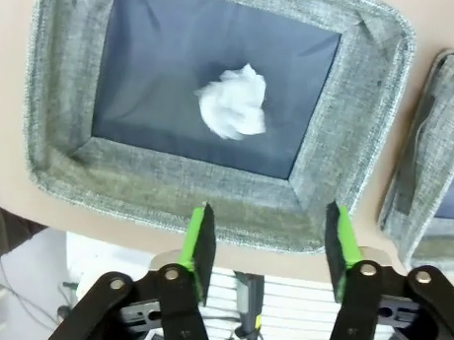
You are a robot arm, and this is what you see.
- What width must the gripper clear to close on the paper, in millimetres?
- roughly 58 mm
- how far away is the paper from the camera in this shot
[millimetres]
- roughly 301 mm
